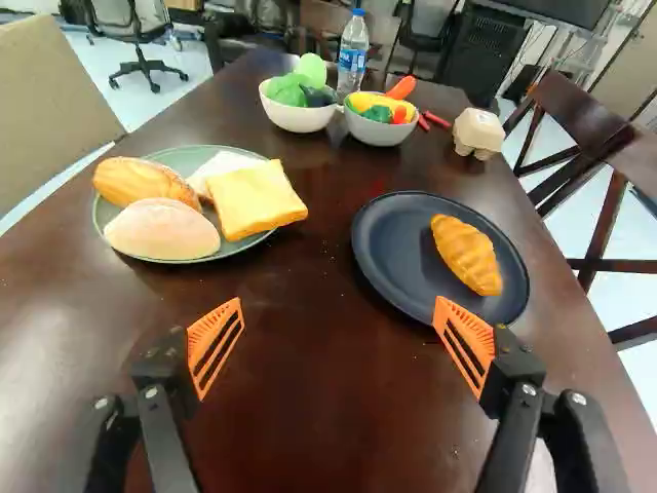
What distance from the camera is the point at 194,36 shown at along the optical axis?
3.210 meters

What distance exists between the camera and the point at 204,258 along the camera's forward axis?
291mm

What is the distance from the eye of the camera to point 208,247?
28.7 centimetres

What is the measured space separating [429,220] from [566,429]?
342mm

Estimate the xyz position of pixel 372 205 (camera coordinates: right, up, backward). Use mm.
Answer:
(55, 80, -397)

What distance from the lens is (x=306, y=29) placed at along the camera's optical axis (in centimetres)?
89.8

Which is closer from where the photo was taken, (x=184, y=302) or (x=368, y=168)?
(x=184, y=302)

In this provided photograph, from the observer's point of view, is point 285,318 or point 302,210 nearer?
point 285,318

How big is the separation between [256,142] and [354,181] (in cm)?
22.0

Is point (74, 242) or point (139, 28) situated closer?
point (74, 242)

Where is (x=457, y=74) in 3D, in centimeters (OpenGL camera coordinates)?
(129.3, 196.2, -262.2)

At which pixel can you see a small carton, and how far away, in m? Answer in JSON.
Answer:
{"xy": [479, 133], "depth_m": 0.538}

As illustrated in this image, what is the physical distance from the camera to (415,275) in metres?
0.331

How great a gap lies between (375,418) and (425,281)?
0.175 meters

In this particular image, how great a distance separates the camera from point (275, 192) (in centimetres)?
34.1

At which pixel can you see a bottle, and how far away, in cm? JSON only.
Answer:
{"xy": [351, 52], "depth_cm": 54.4}

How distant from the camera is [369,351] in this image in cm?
26.3

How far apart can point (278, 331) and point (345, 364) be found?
0.079m

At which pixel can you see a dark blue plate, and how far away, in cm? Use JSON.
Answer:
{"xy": [400, 278], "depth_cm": 32.3}

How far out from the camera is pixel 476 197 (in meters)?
0.479

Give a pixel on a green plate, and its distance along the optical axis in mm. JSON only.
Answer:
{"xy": [99, 218], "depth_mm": 304}

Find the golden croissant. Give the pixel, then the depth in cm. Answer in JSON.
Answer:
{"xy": [467, 256], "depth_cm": 32.6}
